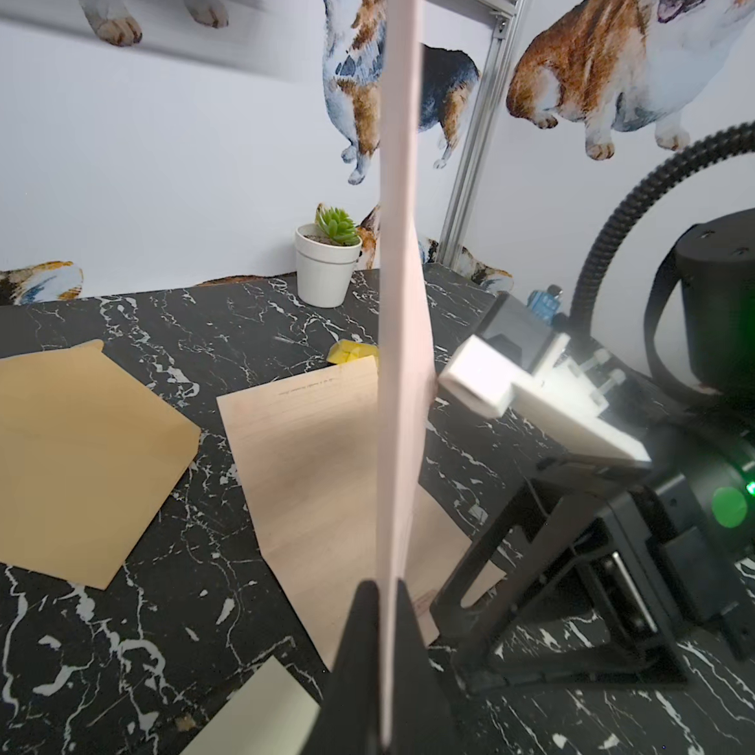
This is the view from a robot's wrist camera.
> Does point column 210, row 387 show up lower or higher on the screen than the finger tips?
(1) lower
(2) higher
2
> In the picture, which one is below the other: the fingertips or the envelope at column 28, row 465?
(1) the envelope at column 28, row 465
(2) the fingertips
2
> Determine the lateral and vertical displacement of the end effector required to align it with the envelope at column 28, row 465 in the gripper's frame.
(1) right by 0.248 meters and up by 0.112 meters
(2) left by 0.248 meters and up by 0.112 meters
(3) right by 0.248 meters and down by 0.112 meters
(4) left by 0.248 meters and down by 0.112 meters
4
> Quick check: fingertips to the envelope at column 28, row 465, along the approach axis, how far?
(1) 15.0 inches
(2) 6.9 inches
2
